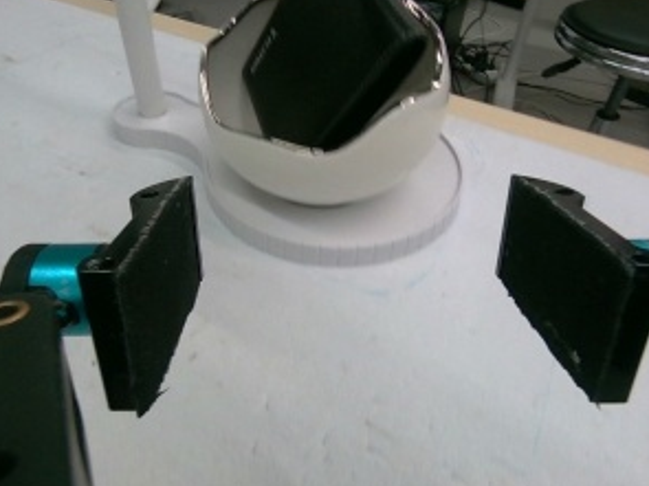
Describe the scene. Two black gripper jaws reach over a white tabletop toward a shiny, rounded bowl with a wavy rim that holds a black, boxy object. The bowl sits on a white round base next to a white post. Behind the table are a dark stool and some cables on the floor.
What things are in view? In view are two black gripper jaws with teal parts, a shiny bowl holding a black object, a white base with a post, a white tabletop, a stool and some cables.
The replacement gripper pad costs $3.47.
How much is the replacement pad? The replacement gripper pad costs $3.47.
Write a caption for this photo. A robot gripper hovers open in front of a shiny bowl with a black object inside.
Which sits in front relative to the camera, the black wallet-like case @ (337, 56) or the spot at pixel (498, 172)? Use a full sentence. Between the black wallet-like case @ (337, 56) and the spot at pixel (498, 172), the one that comes first in depth is the black wallet-like case @ (337, 56).
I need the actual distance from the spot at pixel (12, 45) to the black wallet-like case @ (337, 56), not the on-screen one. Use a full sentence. The spot at pixel (12, 45) and the black wallet-like case @ (337, 56) are 40 cm apart.
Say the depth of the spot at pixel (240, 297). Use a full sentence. Relative to the camera, the spot at pixel (240, 297) sits at a depth of 24 cm.
